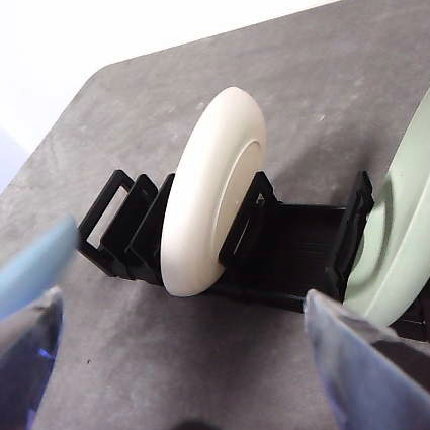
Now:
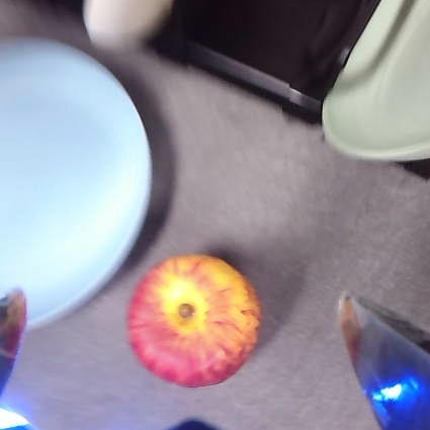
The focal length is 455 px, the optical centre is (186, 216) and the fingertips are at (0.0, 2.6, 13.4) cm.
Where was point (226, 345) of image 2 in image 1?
out of view
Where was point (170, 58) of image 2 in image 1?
[235, 300]
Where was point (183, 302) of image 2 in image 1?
out of view
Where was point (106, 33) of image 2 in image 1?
[177, 296]
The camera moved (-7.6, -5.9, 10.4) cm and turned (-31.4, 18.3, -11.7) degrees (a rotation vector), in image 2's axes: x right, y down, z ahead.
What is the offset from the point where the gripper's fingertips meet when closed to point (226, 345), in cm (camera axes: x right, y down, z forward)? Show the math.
Match in image 1: out of view, so can't triangulate
Depth ≈ 21.7 cm
Right of the camera = (x − centre x) × depth ÷ focal length = (226 − 186) × 21.7 ÷ 455 = 1.9 cm
Down from the camera = (y − centre y) × depth ÷ focal length = (345 − 216) × 21.7 ÷ 455 = 6.2 cm
Offset = (right, down, depth) − fingertips = (1.9, 6.2, 21.7) − (0.0, 2.6, 13.4) = (1.9, 3.6, 8.3) cm
Would the fingertips close on that exact spot? no
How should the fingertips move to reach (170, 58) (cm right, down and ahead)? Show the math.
Match in image 1: (235, 300)
Lens distortion: small
Corrected for the turn = (235, 300) rotated by (31.4, -18.3, 11.7) degrees = (92, 33)
Parallax in x = 92 − 170 = -78 px
Pixels from centre = 92 − 186 = -94 px
Depth = (focal length × move right − pixels from centre × move ahead) ÷ parallax = (455 × (-7.6) − (-94) × 10.4) ÷ (-78) = (-3458 − (-977.6)) ÷ (-78) = -2480.4 ÷ (-78) = 31.8 cm
Right of the camera = (x − centre x) × depth ÷ focal length = (170 − 186) × 31.8 ÷ 455 = -1.1 cm
Down from the camera = (y − centre y) × depth ÷ focal length = (58 − 216) × 31.8 ÷ 455 = -11.0 cm
Offset = (right, down, depth) − fingertips = (-1.1, -11.0, 31.8) − (0.0, 2.6, 13.4) = (-1.1, -13.6, 18.4) cm
Would the fingertips close on that exact spot? no
